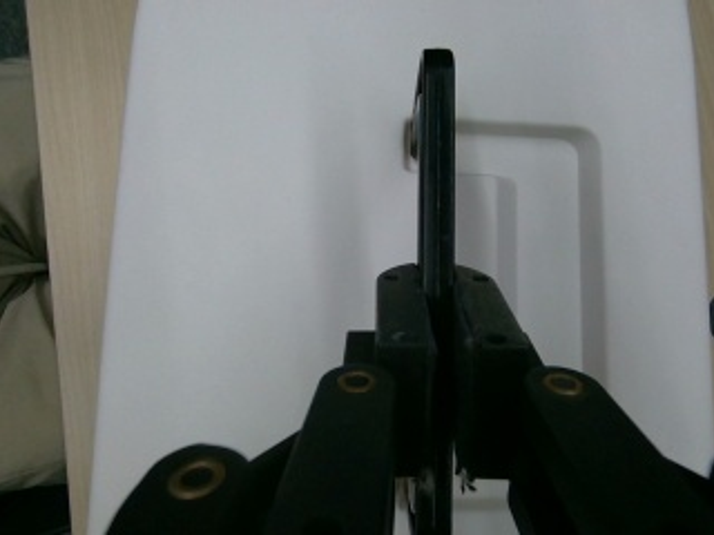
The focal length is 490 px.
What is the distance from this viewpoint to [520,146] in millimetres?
189

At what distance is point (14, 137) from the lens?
0.427 meters

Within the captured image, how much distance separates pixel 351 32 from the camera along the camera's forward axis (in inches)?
7.38

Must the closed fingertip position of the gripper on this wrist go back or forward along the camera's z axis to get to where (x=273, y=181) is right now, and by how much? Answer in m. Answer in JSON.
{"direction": "forward", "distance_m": 0.070}

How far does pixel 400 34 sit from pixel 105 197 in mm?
261

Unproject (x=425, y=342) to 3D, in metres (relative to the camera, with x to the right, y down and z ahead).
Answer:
(0.011, 0.012, 0.077)

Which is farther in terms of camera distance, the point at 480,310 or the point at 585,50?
the point at 585,50

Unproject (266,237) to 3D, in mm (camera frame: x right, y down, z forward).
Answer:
(-33, -11, 179)

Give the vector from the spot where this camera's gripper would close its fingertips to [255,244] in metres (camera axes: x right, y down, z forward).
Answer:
(-0.052, -0.015, 0.067)

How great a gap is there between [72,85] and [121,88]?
0.034 metres

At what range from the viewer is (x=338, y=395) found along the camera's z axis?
0.069m

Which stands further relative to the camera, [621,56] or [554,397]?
[621,56]

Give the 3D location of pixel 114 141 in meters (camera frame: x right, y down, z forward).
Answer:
(-0.176, -0.092, 0.363)

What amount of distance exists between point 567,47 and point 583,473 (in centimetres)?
18.5

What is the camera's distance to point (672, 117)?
0.611 feet

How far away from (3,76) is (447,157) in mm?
488

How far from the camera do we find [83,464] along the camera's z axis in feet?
1.075

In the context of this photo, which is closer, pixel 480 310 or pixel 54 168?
pixel 480 310

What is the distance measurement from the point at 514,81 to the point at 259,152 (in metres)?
0.103

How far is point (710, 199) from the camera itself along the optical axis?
406 millimetres

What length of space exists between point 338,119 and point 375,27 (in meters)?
0.040

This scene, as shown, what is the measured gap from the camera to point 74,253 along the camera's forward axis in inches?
13.69

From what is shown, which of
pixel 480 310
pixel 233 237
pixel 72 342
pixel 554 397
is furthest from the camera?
pixel 72 342

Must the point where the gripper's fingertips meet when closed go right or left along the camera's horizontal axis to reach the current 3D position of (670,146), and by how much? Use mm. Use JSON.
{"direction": "right", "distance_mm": 110}

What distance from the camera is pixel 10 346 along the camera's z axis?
41.2 centimetres

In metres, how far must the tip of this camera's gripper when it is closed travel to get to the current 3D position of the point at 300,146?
0.096

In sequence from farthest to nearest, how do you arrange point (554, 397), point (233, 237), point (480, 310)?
1. point (233, 237)
2. point (480, 310)
3. point (554, 397)
